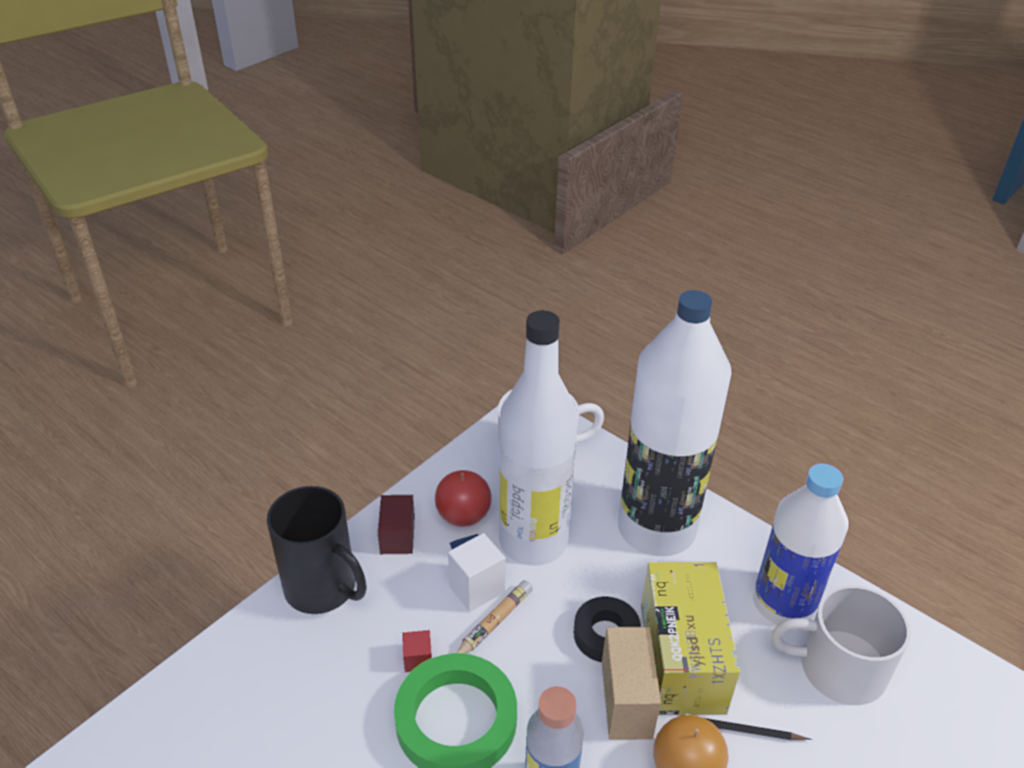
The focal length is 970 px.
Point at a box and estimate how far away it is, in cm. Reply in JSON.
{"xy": [630, 684], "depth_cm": 86.4}
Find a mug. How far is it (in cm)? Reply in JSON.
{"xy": [319, 561], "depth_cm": 93.8}
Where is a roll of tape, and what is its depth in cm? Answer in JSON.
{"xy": [449, 675], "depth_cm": 92.2}
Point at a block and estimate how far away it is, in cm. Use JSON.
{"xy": [416, 648], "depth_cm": 93.0}
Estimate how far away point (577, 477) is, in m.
1.14
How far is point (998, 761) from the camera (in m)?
0.88
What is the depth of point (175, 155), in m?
2.00
